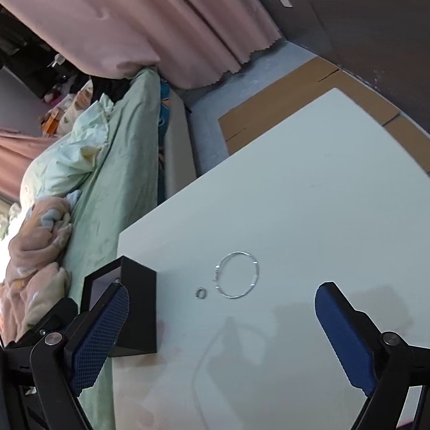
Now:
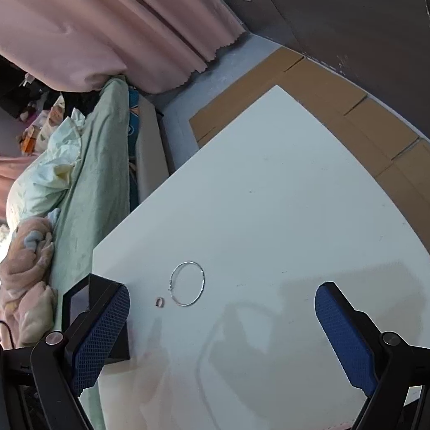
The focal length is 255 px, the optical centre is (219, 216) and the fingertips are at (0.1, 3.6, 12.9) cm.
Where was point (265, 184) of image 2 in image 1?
[327, 180]
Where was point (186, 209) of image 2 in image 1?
[236, 199]
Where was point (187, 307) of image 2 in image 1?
[234, 299]
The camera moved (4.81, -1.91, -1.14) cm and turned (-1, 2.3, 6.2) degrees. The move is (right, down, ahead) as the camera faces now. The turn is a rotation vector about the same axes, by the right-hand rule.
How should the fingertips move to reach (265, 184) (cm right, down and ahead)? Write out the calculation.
Match in image 1: (327, 180)
Lens distortion: too large to triangulate
Depth ≈ 25.3 cm
Right of the camera = (x - centre x) × depth / focal length = (265 - 219) × 25.3 / 255 = 4.6 cm
Down from the camera = (y - centre y) × depth / focal length = (184 - 216) × 25.3 / 255 = -3.2 cm
Offset = (right, down, depth) - fingertips = (4.6, -3.2, 25.3) - (0.1, 3.6, 12.9) = (4.5, -6.8, 12.4) cm
Between the fingers? no
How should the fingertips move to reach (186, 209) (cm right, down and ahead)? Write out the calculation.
Match in image 1: (236, 199)
Lens distortion: small
With the camera's turn undone = (236, 199) rotated by (1, -2.3, -6.2) degrees = (224, 193)
Shift in x = 224 - 186 = 38 px
Pixels from centre = 224 - 219 = 5 px
Depth = (focal length × move right - pixels from centre × move ahead) / shift = (255 × 4.81 - 5 × (-1.14)) / 38 = (1226.55 - (-5.7)) / 38 = 1232.25 / 38 = 32.4 cm
Right of the camera = (x - centre x) × depth / focal length = (186 - 219) × 32.4 / 255 = -4.2 cm
Down from the camera = (y - centre y) × depth / focal length = (209 - 216) × 32.4 / 255 = -0.9 cm
Offset = (right, down, depth) - fingertips = (-4.2, -0.9, 32.4) - (0.1, 3.6, 12.9) = (-4.3, -4.5, 19.5) cm
Between the fingers? no
